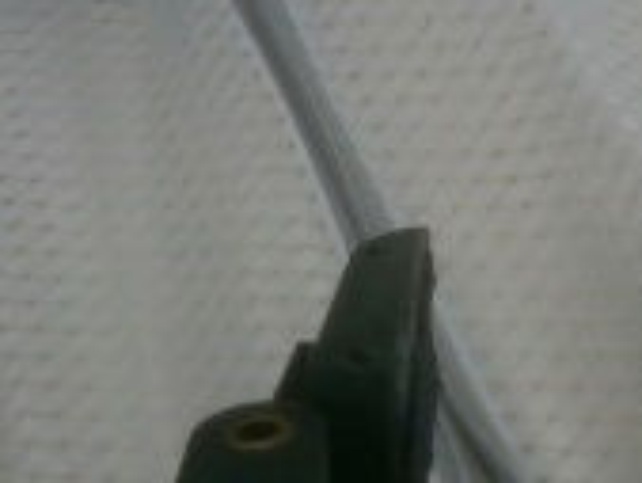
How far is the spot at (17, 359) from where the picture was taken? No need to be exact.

Seen from the camera, the spot at (17, 359) lies at a depth of 8 in.

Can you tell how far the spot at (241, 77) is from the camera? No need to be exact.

From the lens, the spot at (241, 77) is about 8 in away.

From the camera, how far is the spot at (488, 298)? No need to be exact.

From the viewpoint of this photo, the spot at (488, 298) is 7 in away.

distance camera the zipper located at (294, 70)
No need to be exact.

From the lens, the zipper located at (294, 70) is about 8 in away.

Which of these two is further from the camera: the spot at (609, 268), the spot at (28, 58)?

Between the spot at (609, 268) and the spot at (28, 58), the object deeper in the scene is the spot at (28, 58).

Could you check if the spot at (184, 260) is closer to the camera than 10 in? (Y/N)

Y

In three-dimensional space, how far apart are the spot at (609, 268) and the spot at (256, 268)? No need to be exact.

The vector from the spot at (609, 268) to the spot at (256, 268) has a length of 3 in.

